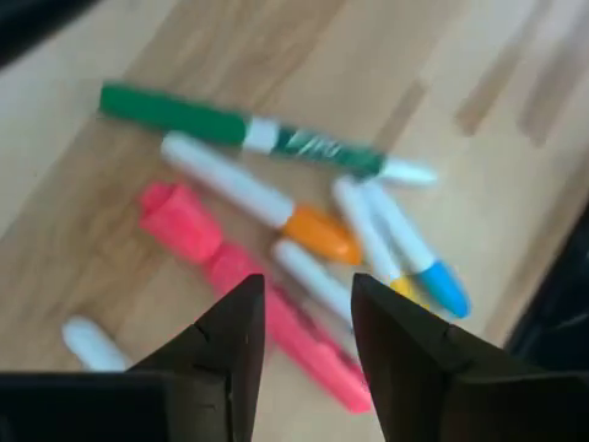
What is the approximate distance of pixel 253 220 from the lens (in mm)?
151

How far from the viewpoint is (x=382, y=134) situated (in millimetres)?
171

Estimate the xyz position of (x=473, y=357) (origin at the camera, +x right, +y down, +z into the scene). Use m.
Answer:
(0.028, 0.022, 0.064)

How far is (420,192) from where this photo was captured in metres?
0.185

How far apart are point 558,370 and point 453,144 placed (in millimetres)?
148

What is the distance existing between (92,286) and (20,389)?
0.343 feet

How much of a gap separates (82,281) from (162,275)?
26mm

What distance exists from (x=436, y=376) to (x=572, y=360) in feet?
0.717

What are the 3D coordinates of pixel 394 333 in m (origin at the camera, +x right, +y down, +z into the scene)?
(0.019, 0.022, 0.078)

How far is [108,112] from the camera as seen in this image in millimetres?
121

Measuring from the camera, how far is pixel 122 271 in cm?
13.2

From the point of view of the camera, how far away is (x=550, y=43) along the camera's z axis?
208 millimetres

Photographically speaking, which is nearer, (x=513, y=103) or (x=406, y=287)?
(x=406, y=287)

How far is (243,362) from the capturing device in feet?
0.231

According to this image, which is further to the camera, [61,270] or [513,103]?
[513,103]

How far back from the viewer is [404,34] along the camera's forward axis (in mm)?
168

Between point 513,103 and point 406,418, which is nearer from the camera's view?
point 406,418

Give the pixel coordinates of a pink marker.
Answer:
(237, 276)
